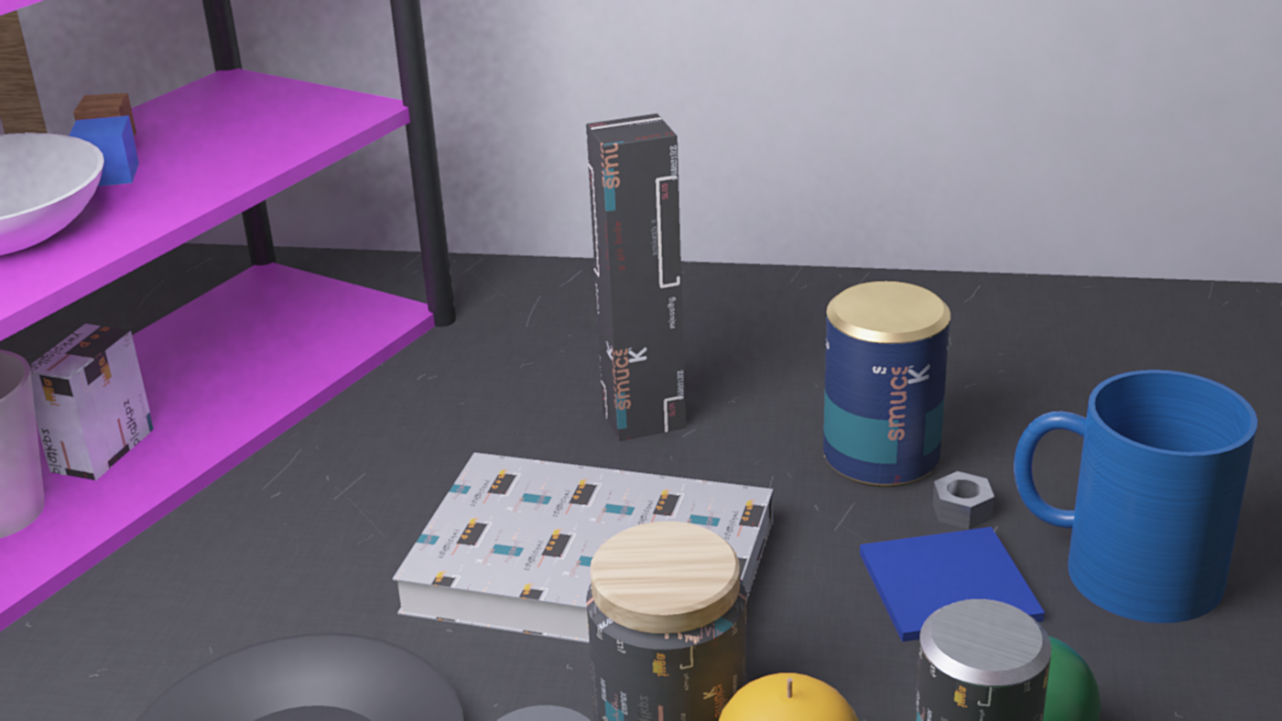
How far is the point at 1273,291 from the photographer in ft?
3.783

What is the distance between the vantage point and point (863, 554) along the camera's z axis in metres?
0.886

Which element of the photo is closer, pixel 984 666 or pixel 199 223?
pixel 984 666

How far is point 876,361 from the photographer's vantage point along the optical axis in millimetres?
904

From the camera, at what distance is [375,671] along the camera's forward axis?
80.1 centimetres

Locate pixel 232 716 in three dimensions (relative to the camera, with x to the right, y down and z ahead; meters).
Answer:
(-0.210, 0.183, 0.786)

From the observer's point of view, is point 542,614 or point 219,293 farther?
point 219,293

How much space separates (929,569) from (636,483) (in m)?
0.181

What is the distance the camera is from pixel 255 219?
3.979 feet

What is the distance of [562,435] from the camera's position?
1017 mm

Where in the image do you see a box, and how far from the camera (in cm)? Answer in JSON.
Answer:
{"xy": [90, 401], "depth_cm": 95.5}

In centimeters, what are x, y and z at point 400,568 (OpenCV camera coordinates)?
(-13.5, 11.7, 85.8)

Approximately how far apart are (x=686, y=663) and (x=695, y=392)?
365 millimetres

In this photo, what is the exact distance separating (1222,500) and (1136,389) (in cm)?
8.4

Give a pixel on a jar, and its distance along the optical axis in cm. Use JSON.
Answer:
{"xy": [666, 624], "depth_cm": 70.6}

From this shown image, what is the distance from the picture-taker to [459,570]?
85.5 cm

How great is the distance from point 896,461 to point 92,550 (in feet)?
1.599

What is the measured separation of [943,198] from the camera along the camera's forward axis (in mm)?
1219

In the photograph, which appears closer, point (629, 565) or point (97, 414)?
point (629, 565)
